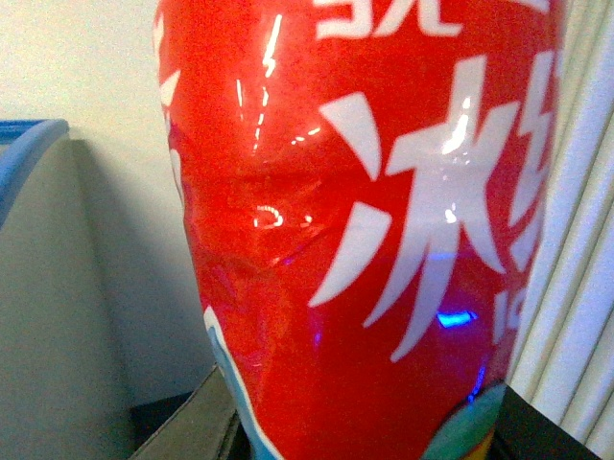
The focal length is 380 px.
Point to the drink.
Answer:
(365, 211)

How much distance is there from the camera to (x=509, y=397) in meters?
0.072

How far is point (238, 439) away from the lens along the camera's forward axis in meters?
0.068

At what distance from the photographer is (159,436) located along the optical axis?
0.061 metres

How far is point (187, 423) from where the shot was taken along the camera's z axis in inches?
2.51

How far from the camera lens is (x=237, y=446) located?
0.067 m

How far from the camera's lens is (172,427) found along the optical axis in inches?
2.47

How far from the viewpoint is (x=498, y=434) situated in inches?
2.54

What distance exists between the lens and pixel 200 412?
0.216ft
